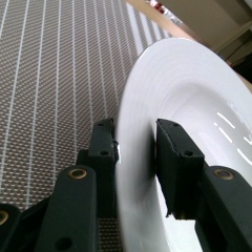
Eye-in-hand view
Question: Determine whether the plate near <191, 100> is positioned at a distance of less than 20 centimeters from the camera. True or false?
Answer: True.

Question: Determine whether point <61, 159> is positioned at a distance of less than 20 centimeters from the camera. True or false?
Answer: True.

Question: Determine whether point <120, 146> is positioned at a distance of less than 20 centimeters from the camera. True or false?
Answer: True.

Question: Determine whether point <190, 65> is positioned at a distance of less than 8 centimeters from the camera. True or false?
Answer: False.

Question: Determine whether point <177, 183> is positioned at a distance of less than 3 centimeters from the camera. True or false?
Answer: False.

Question: Determine whether point <49, 168> is positioned at a distance of less than 5.4 centimeters from the camera. True or false?
Answer: False.

Question: How far would I have to move to get from point <49, 168> to the plate near <191, 100> in a straight line? I need it in centimetres. No need to be exact.
Answer: 11 centimeters.

Question: Give the depth of point <134, 30> relative to the camera. I need it in centimetres. No need to be exact.
Answer: 26 centimeters.

